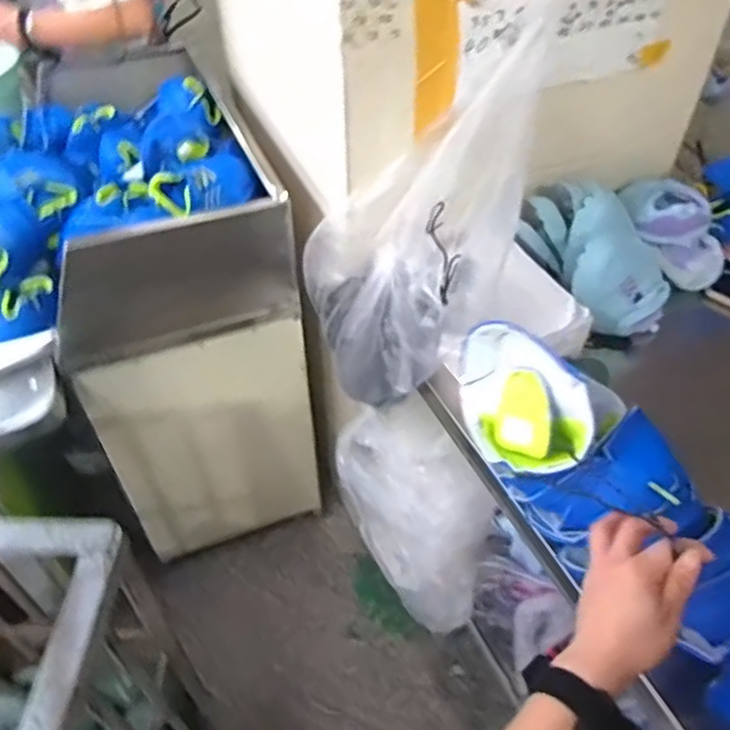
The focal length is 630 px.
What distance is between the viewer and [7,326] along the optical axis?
101.4 cm

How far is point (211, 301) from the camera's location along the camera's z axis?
4.946 feet

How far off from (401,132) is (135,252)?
76.5cm

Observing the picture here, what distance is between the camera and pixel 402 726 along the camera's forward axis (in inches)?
51.47

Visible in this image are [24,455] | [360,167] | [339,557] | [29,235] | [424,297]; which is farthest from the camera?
[339,557]

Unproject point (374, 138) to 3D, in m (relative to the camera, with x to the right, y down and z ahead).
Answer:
(0.013, -0.308, 0.864)

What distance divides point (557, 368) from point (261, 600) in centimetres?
108.8

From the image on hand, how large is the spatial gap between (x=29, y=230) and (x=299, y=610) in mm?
980

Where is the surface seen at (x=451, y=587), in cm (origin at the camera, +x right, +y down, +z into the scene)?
(14.6, 37.4, 106.7)

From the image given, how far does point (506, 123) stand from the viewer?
0.827 m

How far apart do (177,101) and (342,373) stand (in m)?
0.661

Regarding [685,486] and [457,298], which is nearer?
[685,486]

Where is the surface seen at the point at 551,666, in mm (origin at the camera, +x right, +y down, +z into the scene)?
(130, 210, 442)

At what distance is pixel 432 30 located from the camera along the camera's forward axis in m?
0.795

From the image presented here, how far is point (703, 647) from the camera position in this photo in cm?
61.3

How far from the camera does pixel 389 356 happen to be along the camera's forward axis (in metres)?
0.879

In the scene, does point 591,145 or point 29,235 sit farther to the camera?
point 591,145

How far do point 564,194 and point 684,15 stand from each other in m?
0.332

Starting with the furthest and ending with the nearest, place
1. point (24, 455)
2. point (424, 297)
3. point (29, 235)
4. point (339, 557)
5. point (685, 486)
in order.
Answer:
1. point (339, 557)
2. point (24, 455)
3. point (29, 235)
4. point (424, 297)
5. point (685, 486)

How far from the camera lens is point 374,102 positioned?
2.725ft

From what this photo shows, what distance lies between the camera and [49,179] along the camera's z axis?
107.8 centimetres

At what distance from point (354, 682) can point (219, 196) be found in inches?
40.47

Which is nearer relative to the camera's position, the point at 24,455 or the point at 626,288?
the point at 626,288
